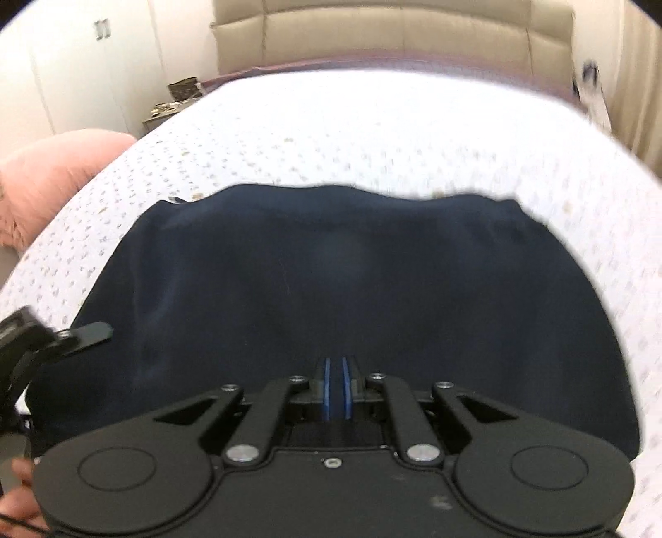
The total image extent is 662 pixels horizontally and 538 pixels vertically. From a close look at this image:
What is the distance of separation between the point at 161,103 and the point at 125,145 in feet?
3.259

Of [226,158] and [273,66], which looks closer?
[226,158]

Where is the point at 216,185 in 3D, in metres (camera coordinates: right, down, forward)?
(-0.205, -0.182, 0.488)

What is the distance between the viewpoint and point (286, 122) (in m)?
0.688

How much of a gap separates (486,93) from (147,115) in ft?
6.208

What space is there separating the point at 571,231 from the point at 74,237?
2.902ft

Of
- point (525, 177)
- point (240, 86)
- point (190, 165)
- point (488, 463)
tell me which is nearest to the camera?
point (488, 463)

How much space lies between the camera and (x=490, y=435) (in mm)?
61

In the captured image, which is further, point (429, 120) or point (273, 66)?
point (273, 66)

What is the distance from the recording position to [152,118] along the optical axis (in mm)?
1416

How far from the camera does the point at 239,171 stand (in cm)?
51.6

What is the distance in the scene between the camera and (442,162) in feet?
1.648

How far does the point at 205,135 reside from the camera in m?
0.687

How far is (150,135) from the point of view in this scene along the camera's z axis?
0.804 m

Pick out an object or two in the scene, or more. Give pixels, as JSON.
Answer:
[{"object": "navy garment", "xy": [331, 298]}]

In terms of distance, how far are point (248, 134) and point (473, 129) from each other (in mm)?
555

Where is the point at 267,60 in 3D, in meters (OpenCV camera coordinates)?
(-0.342, -1.180, 1.232)

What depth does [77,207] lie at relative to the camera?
1.716 ft
